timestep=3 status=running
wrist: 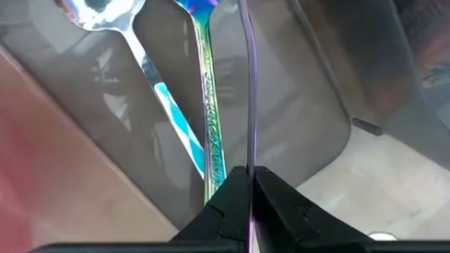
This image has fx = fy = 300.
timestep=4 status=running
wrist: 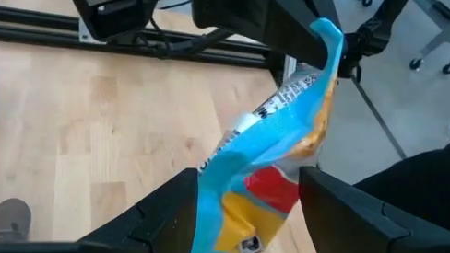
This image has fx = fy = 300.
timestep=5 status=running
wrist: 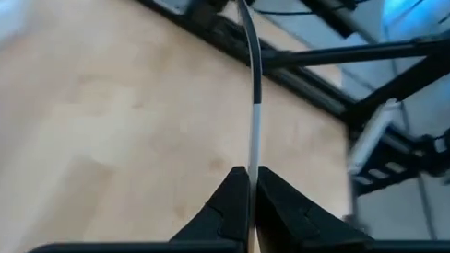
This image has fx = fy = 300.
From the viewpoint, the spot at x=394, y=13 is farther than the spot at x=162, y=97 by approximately 3351 mm.
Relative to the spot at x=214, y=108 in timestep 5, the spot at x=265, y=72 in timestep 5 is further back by 97 mm.
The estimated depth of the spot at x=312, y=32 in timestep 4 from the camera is 122 mm.
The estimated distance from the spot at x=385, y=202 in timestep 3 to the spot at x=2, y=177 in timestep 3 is 233 mm.
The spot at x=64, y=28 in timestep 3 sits 126 mm from the camera.
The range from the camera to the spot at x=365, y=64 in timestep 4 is 2977 mm.
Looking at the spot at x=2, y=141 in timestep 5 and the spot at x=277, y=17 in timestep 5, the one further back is the spot at x=277, y=17 in timestep 5.
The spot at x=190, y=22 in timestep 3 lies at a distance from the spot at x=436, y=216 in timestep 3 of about 233 mm.
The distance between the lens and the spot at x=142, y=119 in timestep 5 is 389 mm.
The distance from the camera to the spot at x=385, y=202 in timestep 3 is 212 mm.
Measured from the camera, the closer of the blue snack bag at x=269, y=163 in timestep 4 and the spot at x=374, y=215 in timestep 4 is the spot at x=374, y=215 in timestep 4.
